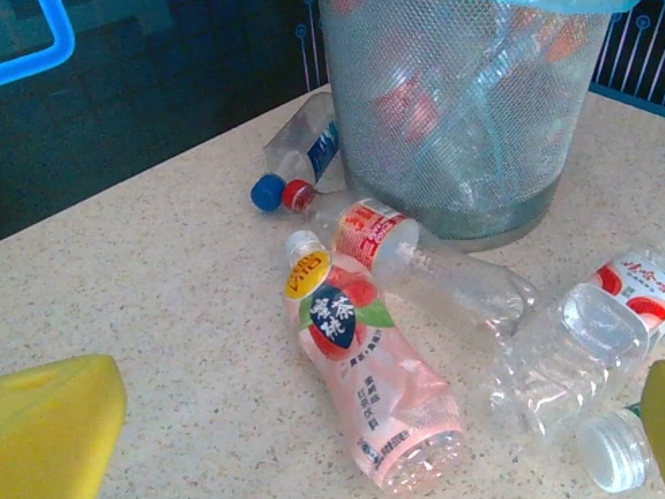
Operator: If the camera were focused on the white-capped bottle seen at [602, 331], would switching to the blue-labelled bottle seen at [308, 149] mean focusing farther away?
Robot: yes
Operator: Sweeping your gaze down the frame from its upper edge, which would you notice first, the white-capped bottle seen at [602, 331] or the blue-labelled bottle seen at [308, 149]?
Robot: the blue-labelled bottle
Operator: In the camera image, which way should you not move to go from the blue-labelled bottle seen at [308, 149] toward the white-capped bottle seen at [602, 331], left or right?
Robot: left
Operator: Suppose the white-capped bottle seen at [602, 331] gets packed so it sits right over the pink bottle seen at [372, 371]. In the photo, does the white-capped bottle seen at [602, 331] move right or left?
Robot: left
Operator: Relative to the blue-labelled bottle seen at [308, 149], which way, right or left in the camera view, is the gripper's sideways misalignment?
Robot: right
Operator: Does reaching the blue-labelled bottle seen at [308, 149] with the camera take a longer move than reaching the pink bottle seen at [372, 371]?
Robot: yes
